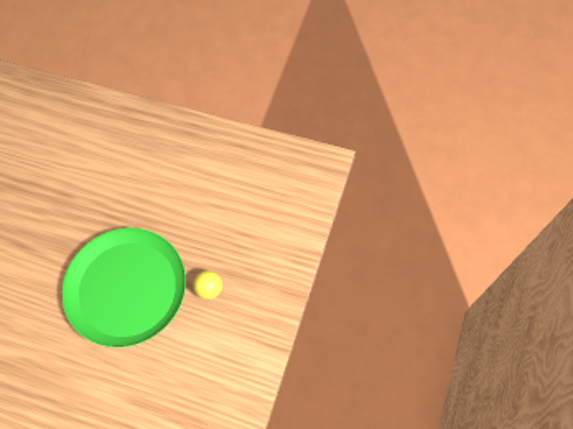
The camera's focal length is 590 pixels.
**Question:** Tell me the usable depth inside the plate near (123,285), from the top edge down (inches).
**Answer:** 0.7 inches

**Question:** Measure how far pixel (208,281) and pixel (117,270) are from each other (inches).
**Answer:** 6.5 inches

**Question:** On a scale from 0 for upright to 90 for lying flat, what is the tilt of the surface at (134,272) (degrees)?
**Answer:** 90 deg

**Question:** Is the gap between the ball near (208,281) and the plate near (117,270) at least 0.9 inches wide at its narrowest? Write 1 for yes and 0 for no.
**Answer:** 0

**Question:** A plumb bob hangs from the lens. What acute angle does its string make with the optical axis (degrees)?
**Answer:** 25 deg

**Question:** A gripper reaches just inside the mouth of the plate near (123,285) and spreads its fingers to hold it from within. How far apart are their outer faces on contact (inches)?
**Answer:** 7.7 inches

